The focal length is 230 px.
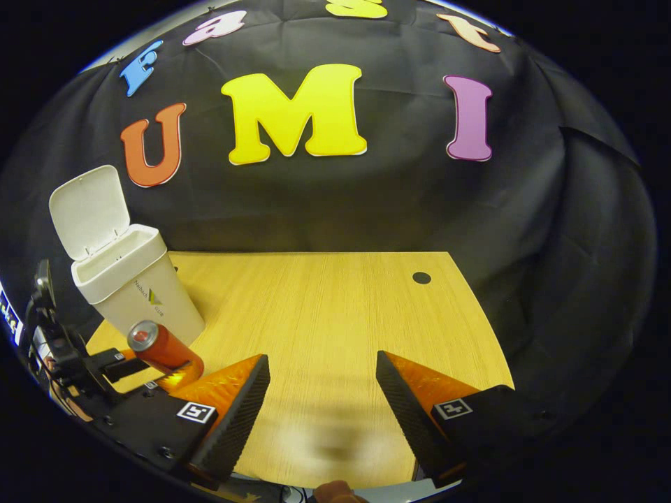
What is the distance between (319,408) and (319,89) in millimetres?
780

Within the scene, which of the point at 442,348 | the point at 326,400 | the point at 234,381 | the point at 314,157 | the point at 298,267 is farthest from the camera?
the point at 298,267

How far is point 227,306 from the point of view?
0.529 metres

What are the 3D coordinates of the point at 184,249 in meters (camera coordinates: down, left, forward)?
(-0.016, 0.597, 0.740)

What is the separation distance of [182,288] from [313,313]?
31.4 centimetres

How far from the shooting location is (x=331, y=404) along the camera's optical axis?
312mm

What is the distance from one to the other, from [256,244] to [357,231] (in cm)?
34.0

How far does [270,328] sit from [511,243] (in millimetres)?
881

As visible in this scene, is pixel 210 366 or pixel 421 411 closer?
pixel 421 411

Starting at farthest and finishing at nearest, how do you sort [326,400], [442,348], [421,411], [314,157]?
1. [314,157]
2. [442,348]
3. [326,400]
4. [421,411]

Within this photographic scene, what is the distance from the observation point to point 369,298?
0.564m

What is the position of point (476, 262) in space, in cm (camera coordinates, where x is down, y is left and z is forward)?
(4.2, -53.8, 73.1)

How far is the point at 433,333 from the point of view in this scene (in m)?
0.450

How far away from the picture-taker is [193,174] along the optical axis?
1.804ft

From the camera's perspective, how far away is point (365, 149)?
516 millimetres

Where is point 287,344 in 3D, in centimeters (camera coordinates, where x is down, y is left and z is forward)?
(22.7, 10.1, 43.4)

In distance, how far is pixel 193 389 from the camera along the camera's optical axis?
0.251 feet

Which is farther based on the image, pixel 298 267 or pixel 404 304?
pixel 298 267

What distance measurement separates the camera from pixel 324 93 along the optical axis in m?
0.423

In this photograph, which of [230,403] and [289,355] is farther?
[289,355]

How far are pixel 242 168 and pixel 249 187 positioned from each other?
0.067m

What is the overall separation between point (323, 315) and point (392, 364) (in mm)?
409

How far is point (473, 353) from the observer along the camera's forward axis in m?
0.381
